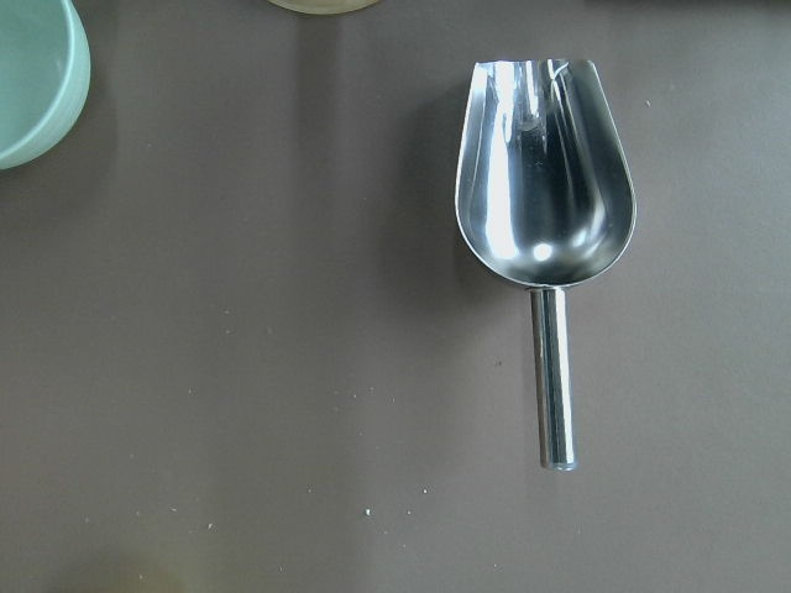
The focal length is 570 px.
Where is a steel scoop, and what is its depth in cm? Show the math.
Location: (543, 185)
Opposite edges: (545, 59), (545, 467)
Span in the image = 467 - 59 = 408 px
Real span ≈ 23.2 cm
Depth = focal length × real span / span in the image = 570 × 23.2 / 408 = 32.4 cm
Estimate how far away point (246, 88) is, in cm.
35.7
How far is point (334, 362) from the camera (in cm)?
35.2
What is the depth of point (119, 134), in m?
0.358
